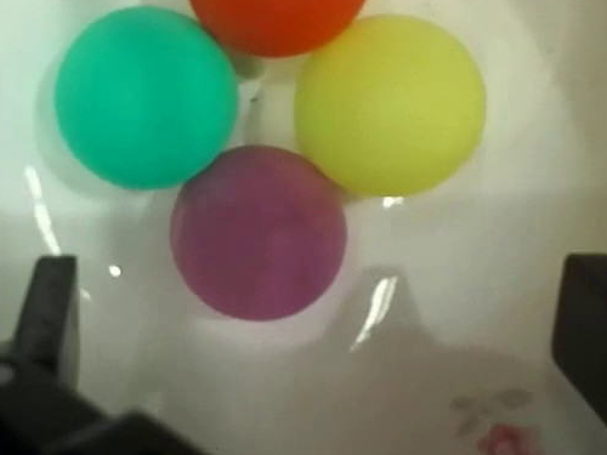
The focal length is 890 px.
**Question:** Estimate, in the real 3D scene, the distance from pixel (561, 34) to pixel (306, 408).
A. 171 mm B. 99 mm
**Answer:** B

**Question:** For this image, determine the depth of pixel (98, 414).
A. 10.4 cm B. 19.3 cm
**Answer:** A

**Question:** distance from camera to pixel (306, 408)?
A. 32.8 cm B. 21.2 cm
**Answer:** B

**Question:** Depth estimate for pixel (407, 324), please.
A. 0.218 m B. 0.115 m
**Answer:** A

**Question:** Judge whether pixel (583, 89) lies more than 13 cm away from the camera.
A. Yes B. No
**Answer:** A

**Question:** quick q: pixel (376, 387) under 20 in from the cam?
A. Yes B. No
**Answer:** A

